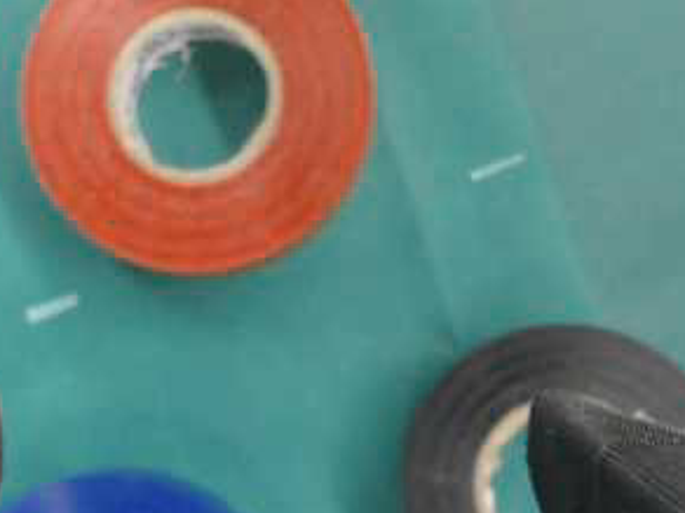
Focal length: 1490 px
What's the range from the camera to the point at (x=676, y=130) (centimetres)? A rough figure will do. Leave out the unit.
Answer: 34
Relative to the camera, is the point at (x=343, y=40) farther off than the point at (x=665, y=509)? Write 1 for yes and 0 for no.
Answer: 1
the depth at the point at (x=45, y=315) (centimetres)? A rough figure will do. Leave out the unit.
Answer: 34
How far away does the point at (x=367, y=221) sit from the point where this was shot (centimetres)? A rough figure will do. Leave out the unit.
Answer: 34
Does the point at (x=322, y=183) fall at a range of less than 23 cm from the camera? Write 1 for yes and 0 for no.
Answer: 0
